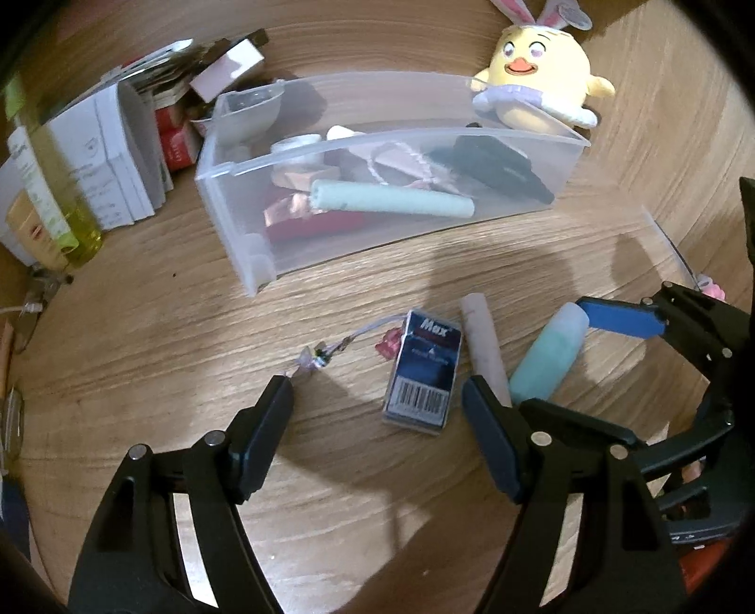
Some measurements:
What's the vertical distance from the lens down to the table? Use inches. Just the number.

5.0

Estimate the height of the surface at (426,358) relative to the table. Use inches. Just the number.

0.6

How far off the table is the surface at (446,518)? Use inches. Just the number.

0.0

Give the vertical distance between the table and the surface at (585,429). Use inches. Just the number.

1.4

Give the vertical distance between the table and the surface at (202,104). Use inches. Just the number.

2.6

